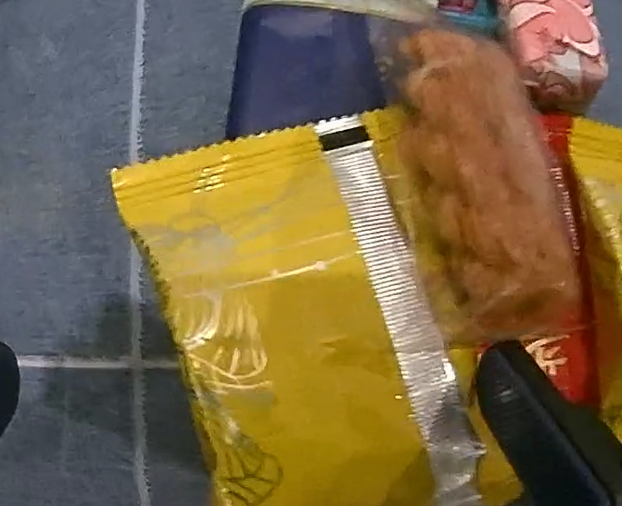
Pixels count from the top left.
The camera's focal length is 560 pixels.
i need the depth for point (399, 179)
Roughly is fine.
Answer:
13 cm
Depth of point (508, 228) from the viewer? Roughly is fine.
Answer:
12 cm
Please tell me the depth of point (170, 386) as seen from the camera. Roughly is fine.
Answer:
14 cm
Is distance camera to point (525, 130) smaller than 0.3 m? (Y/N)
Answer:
Y
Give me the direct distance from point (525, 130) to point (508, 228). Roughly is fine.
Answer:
3 cm
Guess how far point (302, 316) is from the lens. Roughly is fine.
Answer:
11 cm
